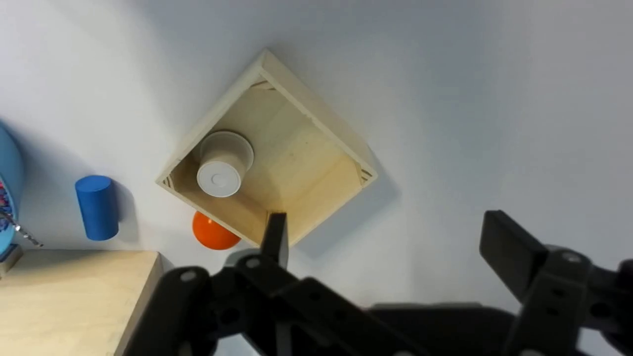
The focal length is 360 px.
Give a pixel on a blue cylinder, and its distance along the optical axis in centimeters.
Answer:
(97, 207), 34.5 centimeters

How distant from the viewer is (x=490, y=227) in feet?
0.50

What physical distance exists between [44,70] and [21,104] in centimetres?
4.2

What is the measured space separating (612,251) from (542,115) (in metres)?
0.25

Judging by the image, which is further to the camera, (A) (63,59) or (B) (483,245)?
(A) (63,59)

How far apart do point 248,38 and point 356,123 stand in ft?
0.40

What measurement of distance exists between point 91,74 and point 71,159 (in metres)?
0.09

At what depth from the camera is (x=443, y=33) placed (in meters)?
0.30

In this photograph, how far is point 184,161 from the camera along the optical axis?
0.32 m

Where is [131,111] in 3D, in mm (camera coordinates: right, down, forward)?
(-167, -61, 325)

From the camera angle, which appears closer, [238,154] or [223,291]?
[223,291]

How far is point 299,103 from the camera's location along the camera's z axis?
0.25 metres

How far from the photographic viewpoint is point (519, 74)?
328 millimetres

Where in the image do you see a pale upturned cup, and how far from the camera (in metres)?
(218, 178), 0.305 metres

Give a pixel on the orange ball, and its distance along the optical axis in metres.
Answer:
(213, 232), 0.348 metres

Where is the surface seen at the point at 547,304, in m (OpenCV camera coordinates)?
(0.055, 0.030, 0.087)

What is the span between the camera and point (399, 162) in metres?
0.37

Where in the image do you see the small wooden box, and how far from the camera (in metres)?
(322, 113), 0.289 metres

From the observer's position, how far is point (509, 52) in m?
0.32

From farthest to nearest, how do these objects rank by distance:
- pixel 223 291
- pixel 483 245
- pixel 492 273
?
pixel 492 273, pixel 483 245, pixel 223 291

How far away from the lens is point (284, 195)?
377 millimetres
